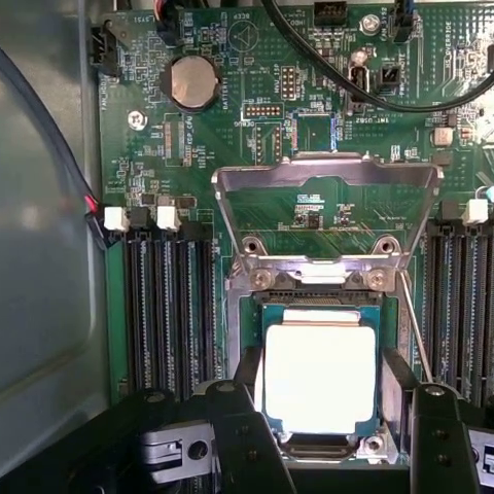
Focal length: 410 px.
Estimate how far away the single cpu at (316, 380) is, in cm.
14.7
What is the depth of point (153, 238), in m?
0.163
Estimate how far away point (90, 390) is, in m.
0.167
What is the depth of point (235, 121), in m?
0.166
